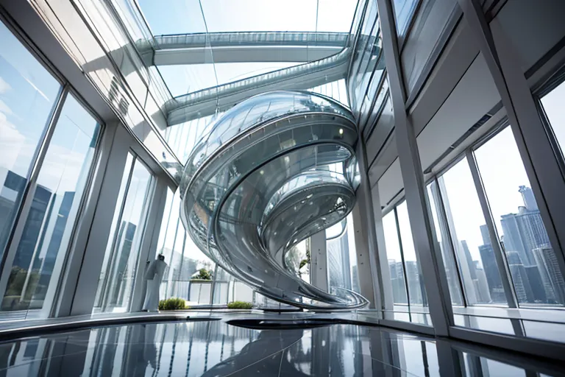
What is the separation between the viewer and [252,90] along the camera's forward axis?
8.47m

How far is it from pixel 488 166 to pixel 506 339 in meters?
5.17

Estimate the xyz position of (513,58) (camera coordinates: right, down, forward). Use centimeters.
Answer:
(175, -99, 200)

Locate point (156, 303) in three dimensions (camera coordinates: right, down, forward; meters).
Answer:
(-3.42, 3.13, 7.16)

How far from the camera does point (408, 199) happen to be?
3352mm

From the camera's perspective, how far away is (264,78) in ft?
27.1

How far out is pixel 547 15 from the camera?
2.23 metres

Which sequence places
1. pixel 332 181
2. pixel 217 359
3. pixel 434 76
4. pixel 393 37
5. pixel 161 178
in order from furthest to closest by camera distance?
pixel 161 178 > pixel 332 181 > pixel 393 37 > pixel 434 76 > pixel 217 359

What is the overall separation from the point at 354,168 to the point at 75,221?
23.1ft

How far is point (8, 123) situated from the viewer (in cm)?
404

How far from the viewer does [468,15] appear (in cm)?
233

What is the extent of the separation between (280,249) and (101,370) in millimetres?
7143

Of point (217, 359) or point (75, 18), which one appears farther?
point (75, 18)

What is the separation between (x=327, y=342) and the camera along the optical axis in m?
2.46

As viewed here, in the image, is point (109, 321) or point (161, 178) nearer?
point (109, 321)

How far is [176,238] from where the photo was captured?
9.38 metres

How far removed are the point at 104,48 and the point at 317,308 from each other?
7087 millimetres

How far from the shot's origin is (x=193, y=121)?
863cm

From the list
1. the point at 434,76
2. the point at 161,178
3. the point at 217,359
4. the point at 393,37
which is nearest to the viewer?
the point at 217,359

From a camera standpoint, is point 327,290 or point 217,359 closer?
point 217,359

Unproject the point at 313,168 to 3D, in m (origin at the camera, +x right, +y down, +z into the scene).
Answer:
(0.85, -0.53, 7.20)

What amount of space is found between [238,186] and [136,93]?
4.45m

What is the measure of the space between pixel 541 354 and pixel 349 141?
5.21 m
